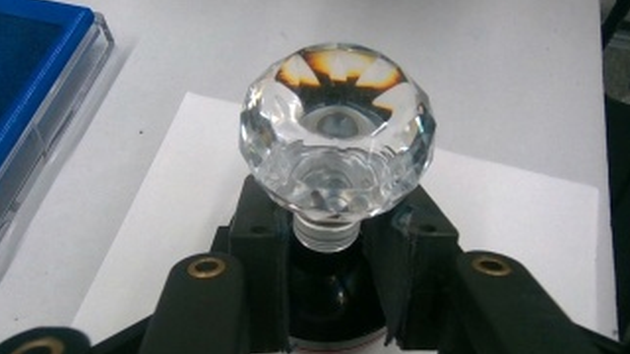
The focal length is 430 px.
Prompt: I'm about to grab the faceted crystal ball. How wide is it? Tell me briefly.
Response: Around 35 millimetres across.

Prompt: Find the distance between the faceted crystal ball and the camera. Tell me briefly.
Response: It's about 78 millimetres away.

